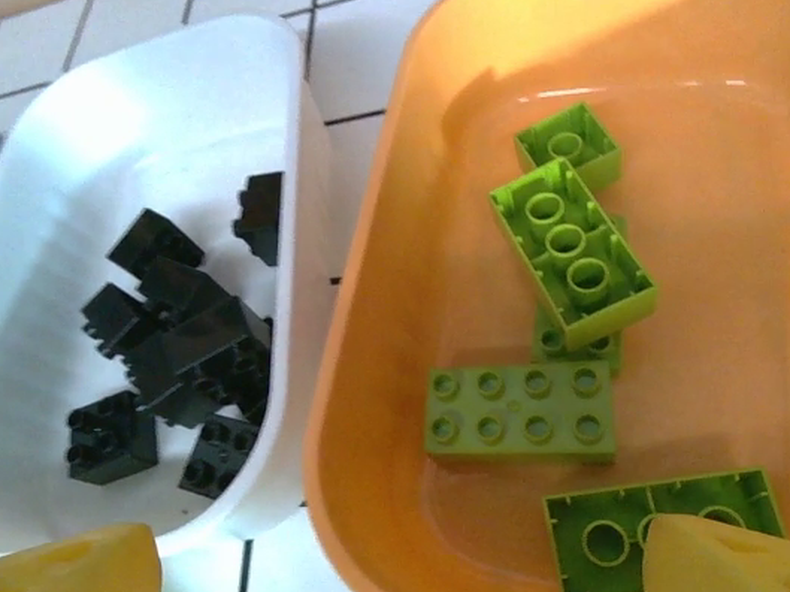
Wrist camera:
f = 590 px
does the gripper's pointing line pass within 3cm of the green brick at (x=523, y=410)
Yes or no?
no
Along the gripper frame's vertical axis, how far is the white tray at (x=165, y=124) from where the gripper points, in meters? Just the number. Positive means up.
0.031
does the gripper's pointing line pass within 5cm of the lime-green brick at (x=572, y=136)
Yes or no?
no
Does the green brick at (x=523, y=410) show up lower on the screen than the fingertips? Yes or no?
no
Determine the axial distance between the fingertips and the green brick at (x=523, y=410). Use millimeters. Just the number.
98
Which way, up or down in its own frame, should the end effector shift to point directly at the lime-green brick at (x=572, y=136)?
up
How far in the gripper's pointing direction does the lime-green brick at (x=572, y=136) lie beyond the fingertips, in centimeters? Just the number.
17.6
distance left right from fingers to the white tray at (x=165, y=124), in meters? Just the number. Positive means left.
0.125
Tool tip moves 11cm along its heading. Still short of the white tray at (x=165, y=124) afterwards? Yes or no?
yes
